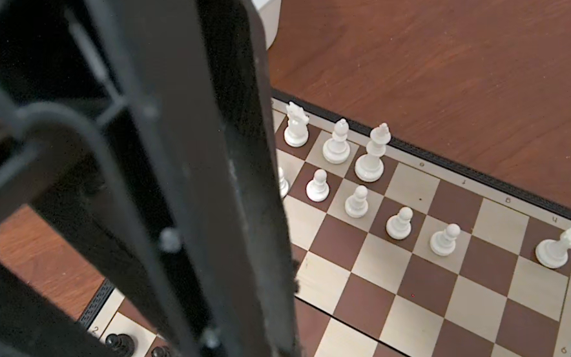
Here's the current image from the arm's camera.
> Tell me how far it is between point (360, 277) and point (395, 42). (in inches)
9.1 in
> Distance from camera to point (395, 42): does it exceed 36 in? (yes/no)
no
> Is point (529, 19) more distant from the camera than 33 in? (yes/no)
no
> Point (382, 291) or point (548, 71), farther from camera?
point (548, 71)
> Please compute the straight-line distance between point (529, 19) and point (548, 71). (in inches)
2.4 in
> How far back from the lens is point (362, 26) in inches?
17.3 in
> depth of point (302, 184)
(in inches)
12.8 in
